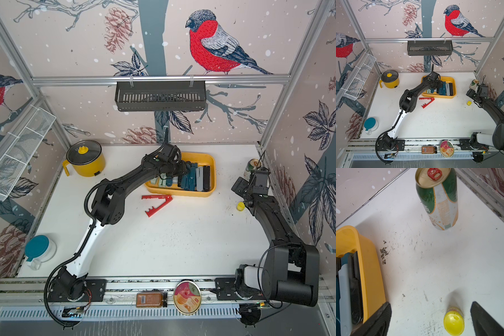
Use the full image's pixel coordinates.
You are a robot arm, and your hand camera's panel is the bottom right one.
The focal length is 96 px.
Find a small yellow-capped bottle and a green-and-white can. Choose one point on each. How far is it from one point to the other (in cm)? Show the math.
Small yellow-capped bottle: at (453, 323), depth: about 15.3 cm
Green-and-white can: at (441, 205), depth: about 15.3 cm
Difference across the image: about 17.7 cm
Depth difference = 15.3 - 15.3 = 0.0 cm
Total distance = sqrt(difference across the image^2 + depth difference^2) = sqrt(17.7^2 + 0.0^2) = 17.7 cm
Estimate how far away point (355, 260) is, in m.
0.22
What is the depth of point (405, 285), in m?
0.23
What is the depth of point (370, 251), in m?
0.23
